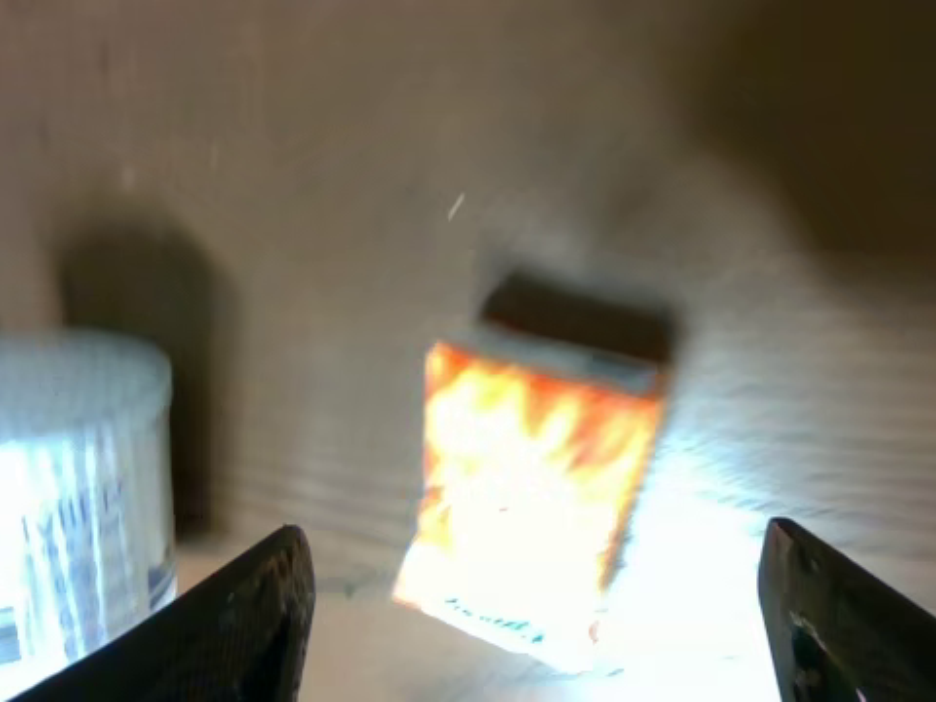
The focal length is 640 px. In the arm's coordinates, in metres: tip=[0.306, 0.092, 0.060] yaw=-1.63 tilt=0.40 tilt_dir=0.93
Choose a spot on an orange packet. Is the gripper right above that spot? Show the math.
Orange packet: at (541, 439)
Going straight down, the gripper lands at: (590, 474)
Error right in the image: about -0.010 m
Error up in the image: about 0.006 m
Image right, in the arm's axes = (cos(yaw), sin(yaw)) = (cos(-1.63), sin(-1.63)) = (-0.059, -0.998)
Image up, in the arm's axes = (-sin(yaw), cos(yaw)) = (0.998, -0.059)
Move = error right * image right + error up * image up = -0.010 * (-0.059, -0.998) + 0.006 * (0.998, -0.059) = (0.007, 0.010) m
New position = tip + move = (0.306, 0.092) + (0.007, 0.010) = (0.313, 0.102) m
Length of the move = sqrt(0.007^2 + 0.010^2) = 0.012 m
Lined up (within 0.02 m)? 0.012 < 0.02, so yes
